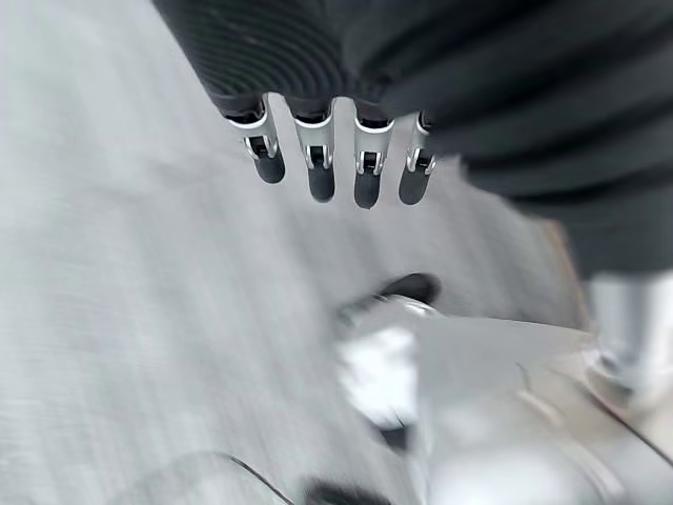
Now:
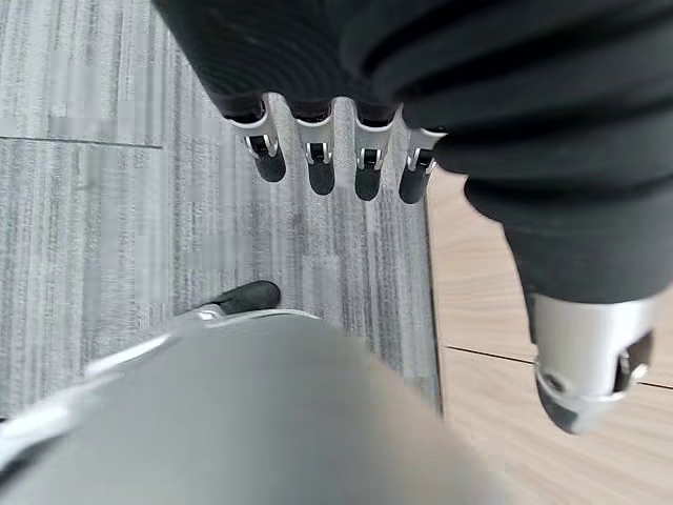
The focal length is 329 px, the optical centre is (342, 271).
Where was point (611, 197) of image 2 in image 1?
on the gripper
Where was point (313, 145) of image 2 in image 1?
on the gripper
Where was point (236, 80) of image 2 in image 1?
on the gripper
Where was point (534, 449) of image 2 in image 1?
out of view
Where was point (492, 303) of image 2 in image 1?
hidden
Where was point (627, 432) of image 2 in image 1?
out of view
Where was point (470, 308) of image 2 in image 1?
hidden
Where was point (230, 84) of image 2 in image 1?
on the gripper
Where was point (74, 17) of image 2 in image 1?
[141, 83]
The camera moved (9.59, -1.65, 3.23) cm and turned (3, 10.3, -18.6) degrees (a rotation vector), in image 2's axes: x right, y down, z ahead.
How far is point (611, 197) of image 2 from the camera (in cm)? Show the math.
In image 1: it moves with the camera, so can't triangulate
Depth ≈ 6.1 cm
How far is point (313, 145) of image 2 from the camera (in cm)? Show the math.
In image 1: it moves with the camera, so can't triangulate
Depth ≈ 16.1 cm
